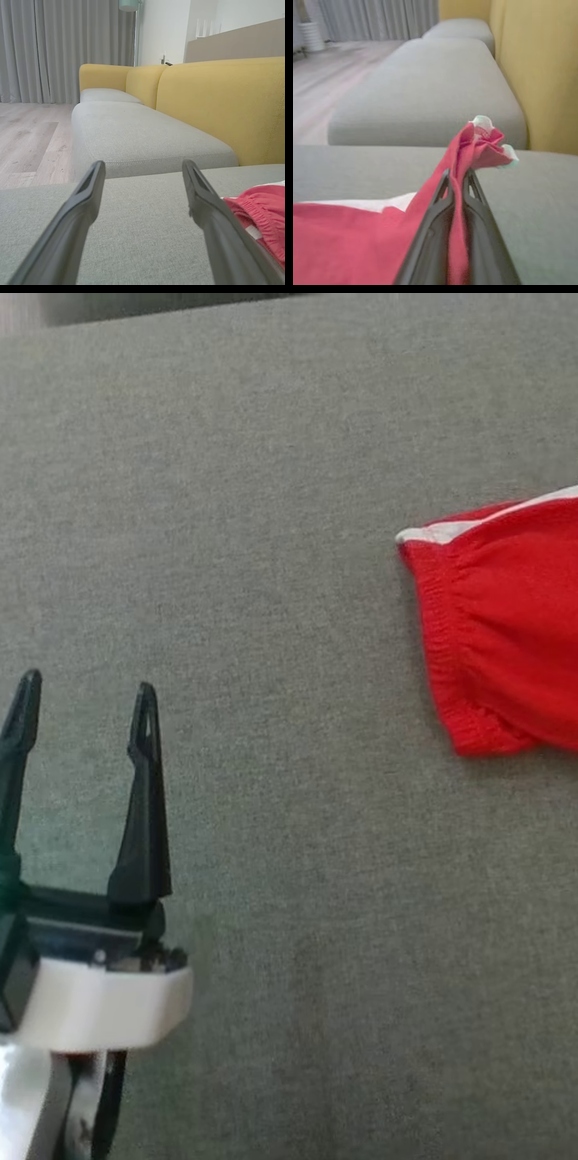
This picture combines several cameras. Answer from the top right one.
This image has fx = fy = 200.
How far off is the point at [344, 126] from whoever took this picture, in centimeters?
around 54.5 cm
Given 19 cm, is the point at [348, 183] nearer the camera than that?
no
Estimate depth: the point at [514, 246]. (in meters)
around 0.194 m
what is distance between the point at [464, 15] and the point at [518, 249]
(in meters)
around 2.709 m
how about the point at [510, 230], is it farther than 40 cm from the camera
no
